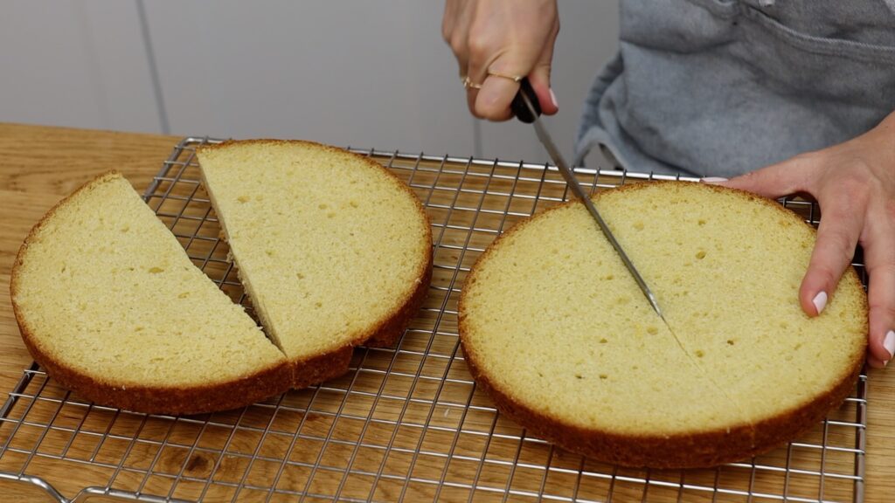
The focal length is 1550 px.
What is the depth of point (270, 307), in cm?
88.3
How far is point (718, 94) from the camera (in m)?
1.063
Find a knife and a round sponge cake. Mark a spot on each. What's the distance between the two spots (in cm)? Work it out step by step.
Knife: at (531, 117), depth ~ 99.6 cm
Round sponge cake: at (641, 361), depth ~ 82.8 cm
Offset across the image ~ 15.3 cm
Depth offset = 99.6 - 82.8 = 16.8 cm
Total distance = sqrt(offset across the image**2 + depth offset**2) = sqrt(15.3**2 + 16.8**2) = 22.7 cm
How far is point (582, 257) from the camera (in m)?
0.905
